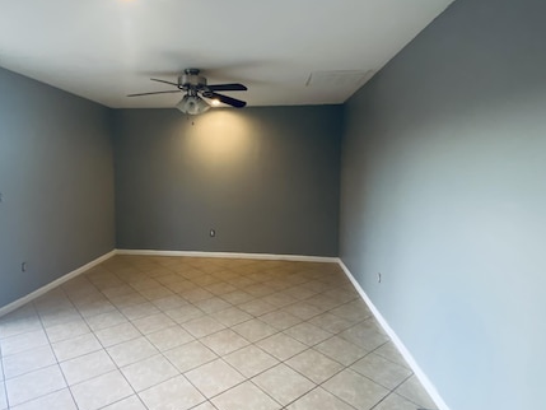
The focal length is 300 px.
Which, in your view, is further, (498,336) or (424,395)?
(424,395)

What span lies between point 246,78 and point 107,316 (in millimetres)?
2986

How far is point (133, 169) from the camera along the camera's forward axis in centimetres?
490

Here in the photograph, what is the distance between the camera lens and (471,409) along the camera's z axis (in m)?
1.86

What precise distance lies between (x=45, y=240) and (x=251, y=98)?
3319mm

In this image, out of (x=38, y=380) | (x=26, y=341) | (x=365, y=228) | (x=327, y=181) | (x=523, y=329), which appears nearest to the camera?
(x=523, y=329)

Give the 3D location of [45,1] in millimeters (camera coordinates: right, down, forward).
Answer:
(-1407, -1250, 1594)

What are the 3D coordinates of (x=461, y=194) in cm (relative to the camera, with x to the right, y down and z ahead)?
(107, -7, 193)

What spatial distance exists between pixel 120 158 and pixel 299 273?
3.54m

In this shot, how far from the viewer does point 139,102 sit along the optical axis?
14.2 feet

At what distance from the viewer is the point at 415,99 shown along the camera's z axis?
246 centimetres

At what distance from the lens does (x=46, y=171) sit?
3.28m

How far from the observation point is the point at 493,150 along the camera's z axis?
166cm

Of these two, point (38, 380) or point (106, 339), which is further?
point (106, 339)

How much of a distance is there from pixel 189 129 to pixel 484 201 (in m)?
4.19

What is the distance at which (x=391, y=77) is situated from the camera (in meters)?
2.93

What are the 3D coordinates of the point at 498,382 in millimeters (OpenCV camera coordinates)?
(1050, 844, 1659)

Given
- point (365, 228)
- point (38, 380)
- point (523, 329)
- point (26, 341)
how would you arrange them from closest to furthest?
point (523, 329), point (38, 380), point (26, 341), point (365, 228)

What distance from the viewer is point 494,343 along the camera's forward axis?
5.51 ft

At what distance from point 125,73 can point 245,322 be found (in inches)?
114

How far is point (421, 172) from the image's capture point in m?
2.37

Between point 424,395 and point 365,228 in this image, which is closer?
point 424,395

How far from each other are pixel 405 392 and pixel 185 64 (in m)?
3.22
